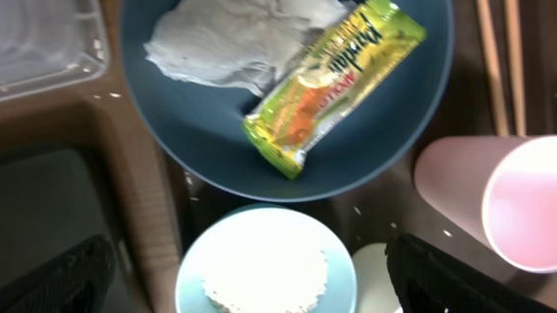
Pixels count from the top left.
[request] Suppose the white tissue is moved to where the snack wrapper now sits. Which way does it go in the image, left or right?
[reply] Right.
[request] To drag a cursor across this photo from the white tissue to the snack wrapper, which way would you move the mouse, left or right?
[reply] Right.
